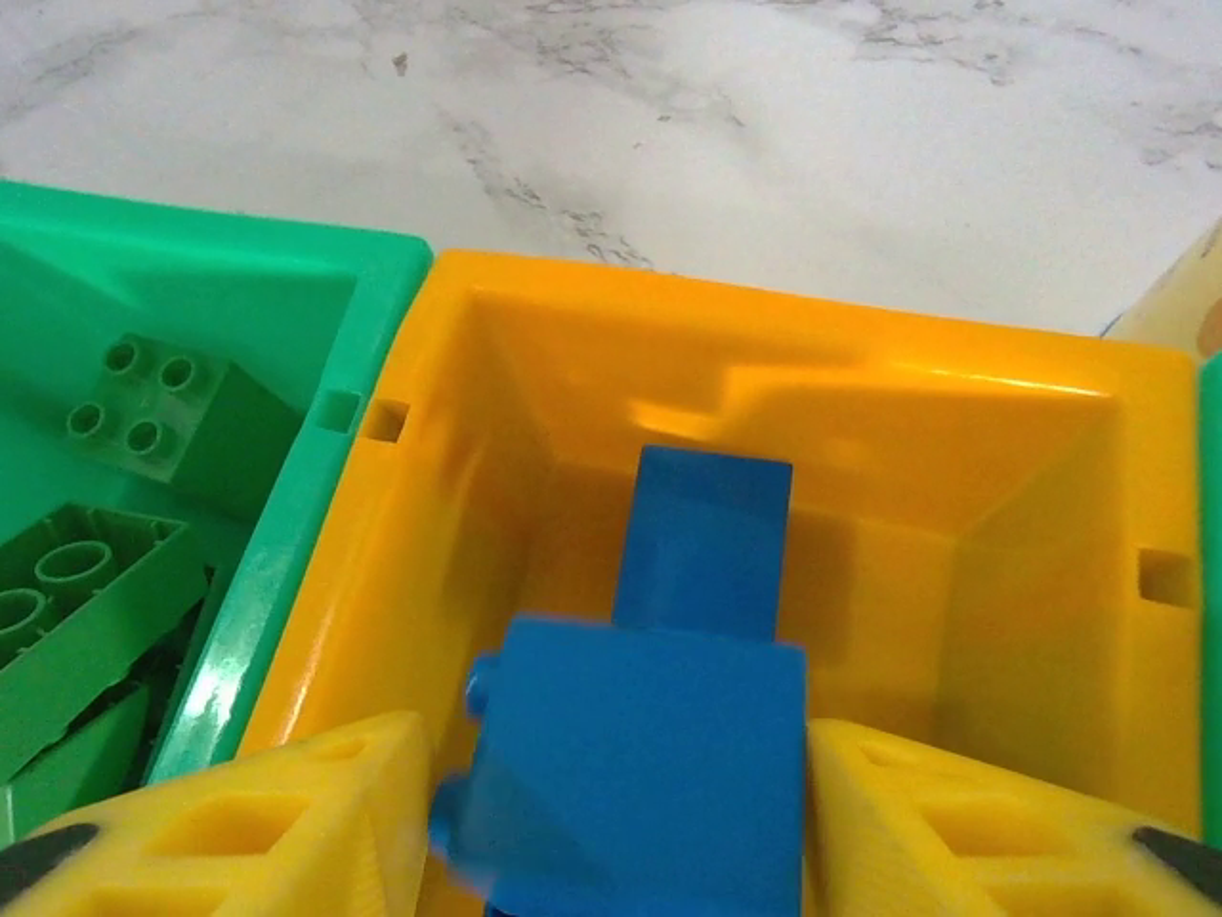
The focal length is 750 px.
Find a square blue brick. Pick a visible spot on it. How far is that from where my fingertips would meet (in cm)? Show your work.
Where the fingertips would meet: pixel (615, 754), depth ≈ 9.3 cm
Square blue brick: pixel (634, 788), depth ≈ 8.6 cm
Forward = object depth − fingertip depth = 8.6 − 9.3 = -0.7 cm
Right of the fingertips ≈ 0.2 cm
Down from the fingertips ≈ 0.1 cm
Total distance = √(forward² + right² + down²) = √((-0.7)² + 0.2² + 0.1²) = 0.7 cm
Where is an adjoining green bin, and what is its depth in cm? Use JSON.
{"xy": [298, 304], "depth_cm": 14.4}
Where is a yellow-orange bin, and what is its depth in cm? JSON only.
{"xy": [990, 593], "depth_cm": 14.4}
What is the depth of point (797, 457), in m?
0.151
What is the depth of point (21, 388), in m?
0.174
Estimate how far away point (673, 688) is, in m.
0.091
